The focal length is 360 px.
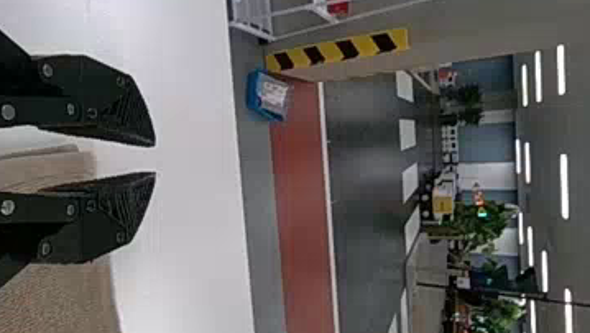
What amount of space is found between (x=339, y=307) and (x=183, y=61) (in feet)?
10.54

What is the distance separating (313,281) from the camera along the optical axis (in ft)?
8.94

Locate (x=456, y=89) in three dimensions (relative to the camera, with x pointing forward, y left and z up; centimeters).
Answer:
(1343.6, -594.7, 287.0)

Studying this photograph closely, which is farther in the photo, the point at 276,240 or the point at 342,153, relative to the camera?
the point at 342,153

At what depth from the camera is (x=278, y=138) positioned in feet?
7.55

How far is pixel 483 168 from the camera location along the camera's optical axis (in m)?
13.58

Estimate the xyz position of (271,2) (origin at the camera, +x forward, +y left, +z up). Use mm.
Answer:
(2010, 133, 942)

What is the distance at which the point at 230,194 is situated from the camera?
0.41m

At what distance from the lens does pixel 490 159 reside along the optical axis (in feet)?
44.23

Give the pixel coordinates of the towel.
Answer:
(50, 312)

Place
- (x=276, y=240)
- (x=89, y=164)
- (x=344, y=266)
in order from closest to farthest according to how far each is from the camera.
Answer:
(x=89, y=164), (x=276, y=240), (x=344, y=266)

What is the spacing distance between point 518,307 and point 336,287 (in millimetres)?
11469

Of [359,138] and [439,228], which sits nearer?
[359,138]

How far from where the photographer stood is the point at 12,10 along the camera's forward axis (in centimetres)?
22.0

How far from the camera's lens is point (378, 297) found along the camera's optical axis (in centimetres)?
450.7

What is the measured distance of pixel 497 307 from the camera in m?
12.01

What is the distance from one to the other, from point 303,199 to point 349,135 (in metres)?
1.29

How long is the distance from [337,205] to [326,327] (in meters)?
1.03
